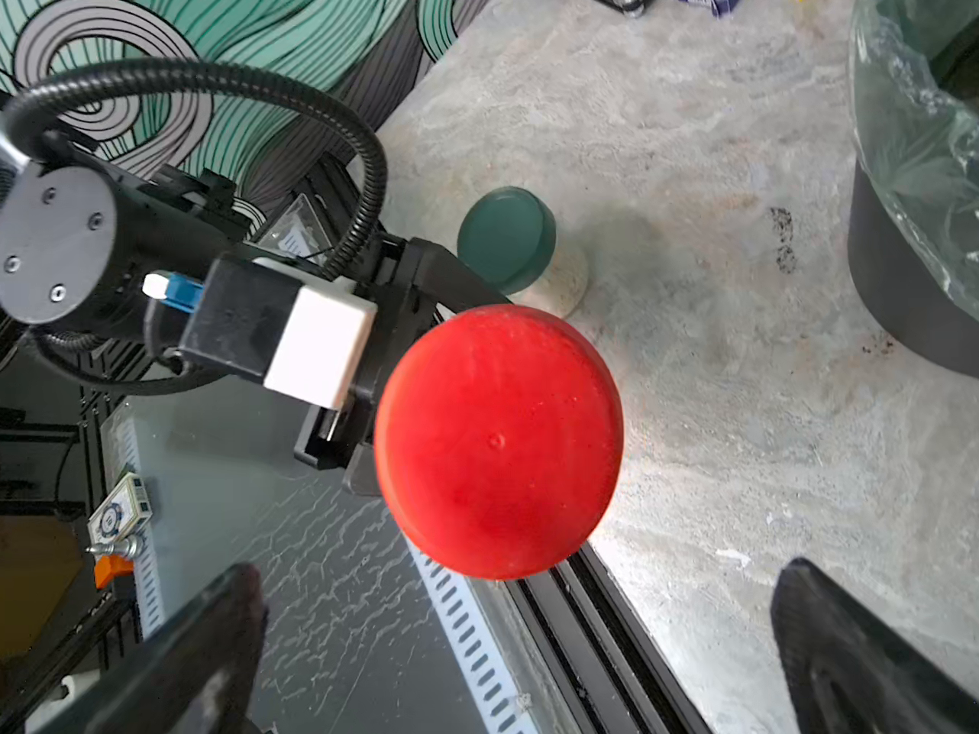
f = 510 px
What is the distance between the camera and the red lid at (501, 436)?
The camera is 12.3cm from the red lid at (501, 436).
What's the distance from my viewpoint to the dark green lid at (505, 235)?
About 40.9cm.
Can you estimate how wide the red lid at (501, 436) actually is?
Around 6.1cm, I'd say.
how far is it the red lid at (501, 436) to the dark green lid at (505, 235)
Best guess: 29.6cm.
